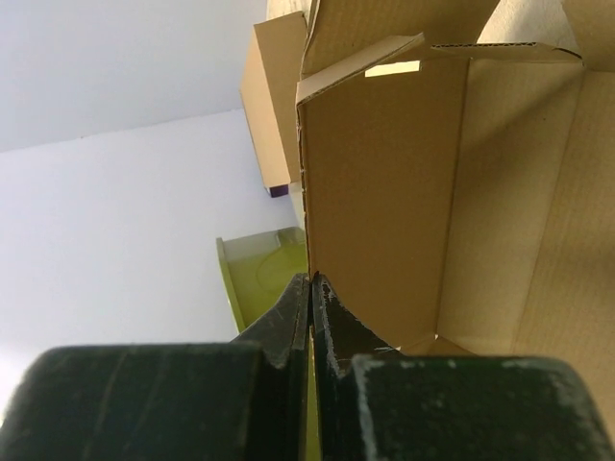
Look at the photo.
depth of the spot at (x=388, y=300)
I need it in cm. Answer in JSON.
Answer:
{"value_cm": 21.5}
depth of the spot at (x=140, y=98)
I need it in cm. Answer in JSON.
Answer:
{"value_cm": 72.1}
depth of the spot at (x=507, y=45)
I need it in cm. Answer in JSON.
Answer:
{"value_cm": 15.2}
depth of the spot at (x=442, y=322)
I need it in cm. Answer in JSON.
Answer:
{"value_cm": 23.8}
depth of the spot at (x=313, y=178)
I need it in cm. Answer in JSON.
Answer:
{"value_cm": 15.9}
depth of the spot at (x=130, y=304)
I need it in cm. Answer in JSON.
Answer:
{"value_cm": 75.2}
